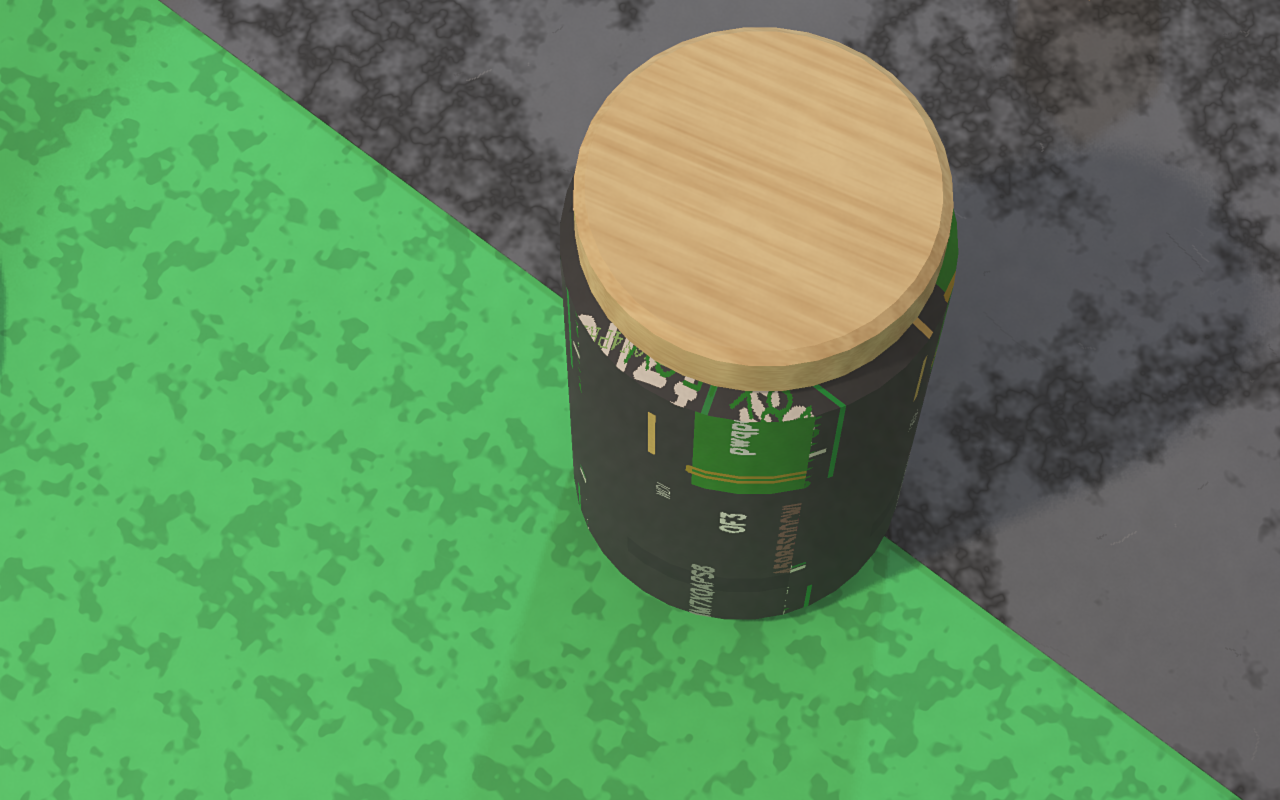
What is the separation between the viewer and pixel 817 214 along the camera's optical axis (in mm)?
456

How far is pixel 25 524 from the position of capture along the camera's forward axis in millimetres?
583

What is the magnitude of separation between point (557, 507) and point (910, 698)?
0.289 feet

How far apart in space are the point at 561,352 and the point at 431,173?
0.180 feet

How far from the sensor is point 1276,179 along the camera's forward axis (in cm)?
61.5

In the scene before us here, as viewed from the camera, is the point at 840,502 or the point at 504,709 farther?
the point at 504,709

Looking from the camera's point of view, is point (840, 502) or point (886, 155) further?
point (840, 502)

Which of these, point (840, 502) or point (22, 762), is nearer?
point (840, 502)

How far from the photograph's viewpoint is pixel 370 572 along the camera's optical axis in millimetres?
578

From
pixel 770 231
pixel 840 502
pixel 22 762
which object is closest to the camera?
pixel 770 231

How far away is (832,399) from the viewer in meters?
0.46

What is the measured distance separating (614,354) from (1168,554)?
0.558 feet

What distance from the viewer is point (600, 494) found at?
54.0 centimetres

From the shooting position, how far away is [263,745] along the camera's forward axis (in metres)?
0.56

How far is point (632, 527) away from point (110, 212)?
159 mm

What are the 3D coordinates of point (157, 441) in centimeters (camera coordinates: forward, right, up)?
(59.0, -10.8, -0.9)

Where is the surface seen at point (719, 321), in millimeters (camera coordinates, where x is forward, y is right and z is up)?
(448, 14, 13)

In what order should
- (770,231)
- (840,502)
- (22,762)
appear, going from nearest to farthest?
(770,231)
(840,502)
(22,762)

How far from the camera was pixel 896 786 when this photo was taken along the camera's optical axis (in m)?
0.56

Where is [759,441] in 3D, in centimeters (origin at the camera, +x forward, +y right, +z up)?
(47.2, 2.1, -0.7)

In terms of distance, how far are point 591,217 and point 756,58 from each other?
0.141ft

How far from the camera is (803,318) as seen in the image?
1.472ft
